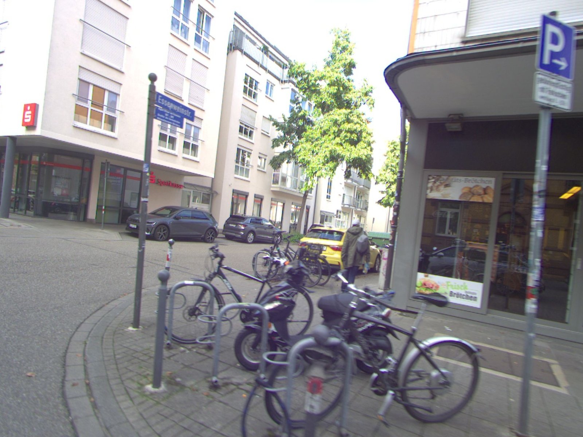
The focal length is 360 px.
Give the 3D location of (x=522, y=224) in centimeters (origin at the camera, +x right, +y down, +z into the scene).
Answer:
(645, 18, 1000)

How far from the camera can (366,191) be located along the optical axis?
159 feet

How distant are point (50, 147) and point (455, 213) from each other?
57.5ft

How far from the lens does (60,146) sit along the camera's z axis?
51.7 feet

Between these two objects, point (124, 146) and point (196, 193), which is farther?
point (196, 193)

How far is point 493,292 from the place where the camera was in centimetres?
595

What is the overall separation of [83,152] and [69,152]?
654mm

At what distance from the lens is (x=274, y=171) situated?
29838 millimetres

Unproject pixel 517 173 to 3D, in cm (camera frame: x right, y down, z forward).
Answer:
(366, -69, 583)

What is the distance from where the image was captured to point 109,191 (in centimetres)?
1862

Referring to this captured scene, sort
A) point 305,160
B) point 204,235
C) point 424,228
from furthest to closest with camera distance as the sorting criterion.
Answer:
1. point 305,160
2. point 204,235
3. point 424,228

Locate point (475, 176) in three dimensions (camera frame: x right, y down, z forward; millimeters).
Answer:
(3127, -689, 6114)

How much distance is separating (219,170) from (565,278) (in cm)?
2162

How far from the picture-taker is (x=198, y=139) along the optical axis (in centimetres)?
2002

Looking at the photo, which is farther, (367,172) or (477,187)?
(367,172)

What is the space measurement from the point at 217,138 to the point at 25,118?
945cm

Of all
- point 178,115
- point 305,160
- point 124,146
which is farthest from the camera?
point 305,160

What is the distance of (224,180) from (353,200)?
22992 millimetres

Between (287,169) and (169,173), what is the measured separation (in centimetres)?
1126

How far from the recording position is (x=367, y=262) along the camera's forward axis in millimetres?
7459

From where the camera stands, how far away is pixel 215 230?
747 inches

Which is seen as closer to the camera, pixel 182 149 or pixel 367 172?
pixel 182 149

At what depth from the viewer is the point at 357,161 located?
25580 millimetres
